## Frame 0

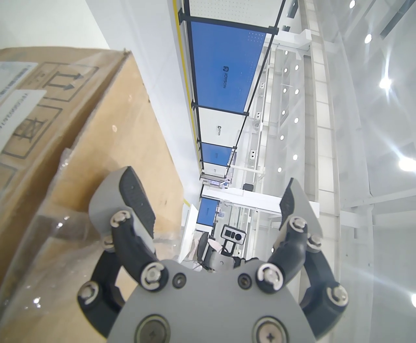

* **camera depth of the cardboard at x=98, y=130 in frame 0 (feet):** 0.3
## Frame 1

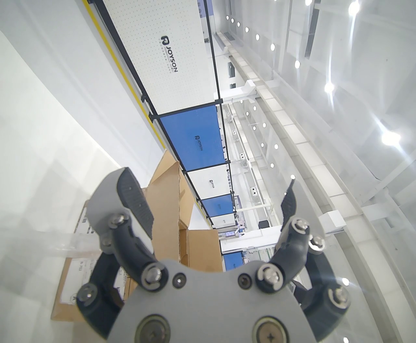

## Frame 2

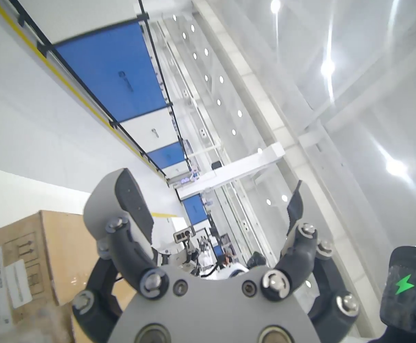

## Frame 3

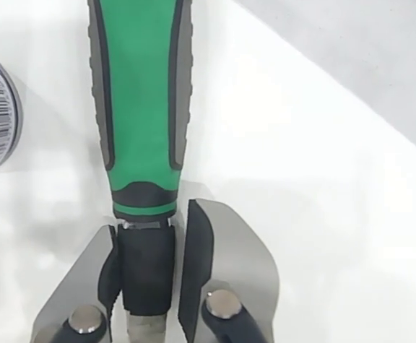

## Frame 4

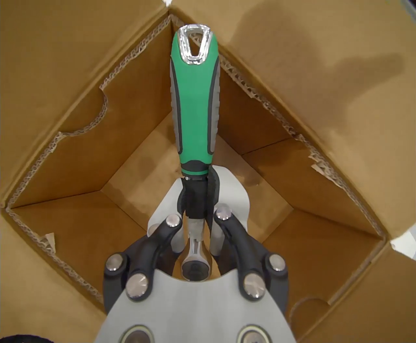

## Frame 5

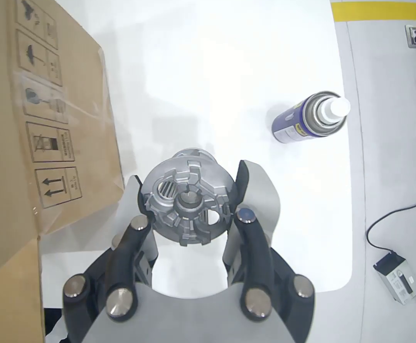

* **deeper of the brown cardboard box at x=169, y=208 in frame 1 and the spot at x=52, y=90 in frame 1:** spot at x=52, y=90 in frame 1
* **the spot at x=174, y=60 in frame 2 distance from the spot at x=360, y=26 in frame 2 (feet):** 21.4
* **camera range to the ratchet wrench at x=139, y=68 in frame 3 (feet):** 0.3
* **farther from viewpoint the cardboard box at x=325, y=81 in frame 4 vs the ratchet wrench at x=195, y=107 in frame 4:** cardboard box
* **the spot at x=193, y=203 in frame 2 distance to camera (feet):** 23.2
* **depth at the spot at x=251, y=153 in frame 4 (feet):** 0.8
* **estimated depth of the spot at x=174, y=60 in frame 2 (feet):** 23.1
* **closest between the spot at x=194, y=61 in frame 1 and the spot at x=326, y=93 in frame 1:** spot at x=194, y=61 in frame 1
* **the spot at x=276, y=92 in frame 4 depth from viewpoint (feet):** 0.4
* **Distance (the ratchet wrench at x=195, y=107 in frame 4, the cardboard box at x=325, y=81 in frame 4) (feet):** 0.3
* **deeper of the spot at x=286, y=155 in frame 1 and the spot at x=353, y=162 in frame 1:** spot at x=286, y=155 in frame 1
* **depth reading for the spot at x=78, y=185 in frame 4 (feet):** 0.7
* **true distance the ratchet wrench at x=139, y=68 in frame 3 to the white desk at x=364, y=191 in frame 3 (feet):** 0.3
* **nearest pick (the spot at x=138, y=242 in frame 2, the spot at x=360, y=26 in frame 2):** spot at x=138, y=242 in frame 2
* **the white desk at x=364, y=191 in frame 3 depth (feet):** 0.5
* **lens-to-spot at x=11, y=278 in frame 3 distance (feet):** 0.4
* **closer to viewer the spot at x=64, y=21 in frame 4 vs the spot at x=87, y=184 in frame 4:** spot at x=64, y=21 in frame 4
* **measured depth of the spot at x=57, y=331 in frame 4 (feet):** 0.4
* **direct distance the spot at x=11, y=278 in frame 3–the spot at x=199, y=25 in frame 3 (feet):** 0.4
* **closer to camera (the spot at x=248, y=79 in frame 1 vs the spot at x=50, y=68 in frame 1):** spot at x=50, y=68 in frame 1
